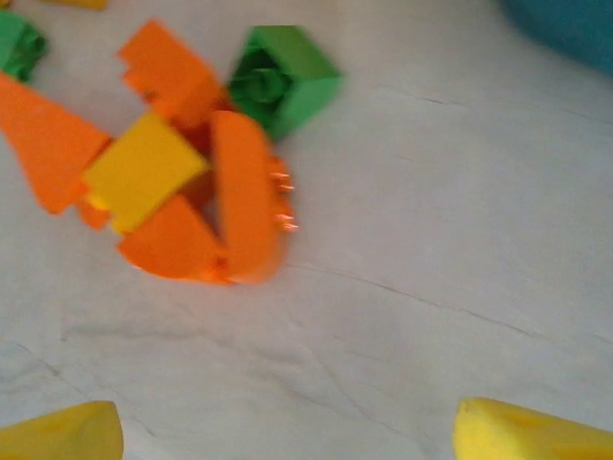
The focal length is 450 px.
- If the green brick at <286, 78> were turned to face the yellow brick at <150, 161>, would it be facing to the right or left in the photo?
(1) left
(2) right
- (1)
- Tallying items from right to left across the image, does the yellow brick at <150, 161> get tallied before the green brick at <286, 78>?
(1) yes
(2) no
- (2)
- If you read the image row by row starting at the top edge, which of the green brick at <286, 78> or the yellow brick at <150, 161> comes up first?
(1) the yellow brick
(2) the green brick
- (2)
